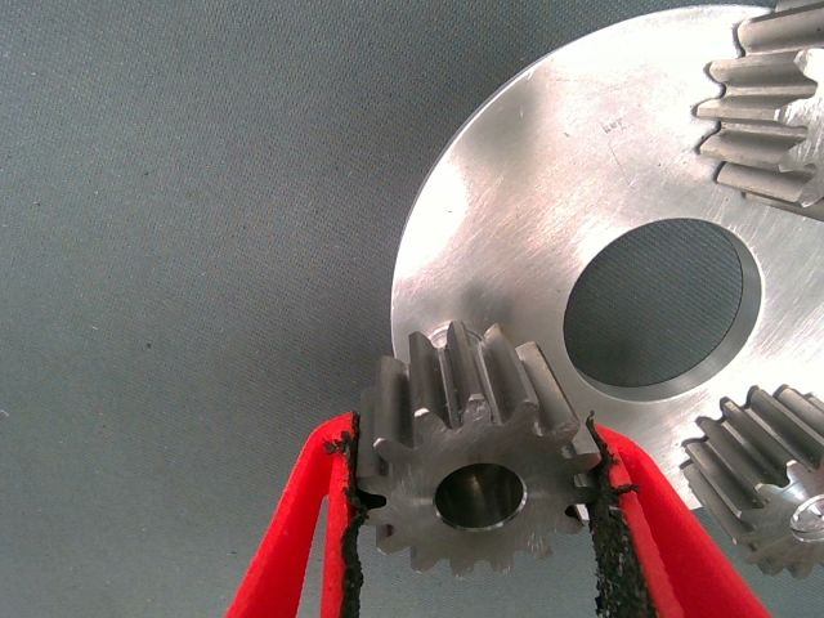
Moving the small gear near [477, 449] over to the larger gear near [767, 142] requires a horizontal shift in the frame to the right.
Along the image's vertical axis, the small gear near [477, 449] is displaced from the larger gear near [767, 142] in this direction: down.
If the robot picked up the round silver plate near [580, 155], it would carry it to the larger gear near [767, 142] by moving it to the right in the frame.
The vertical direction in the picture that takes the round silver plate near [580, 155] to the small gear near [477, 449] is down.
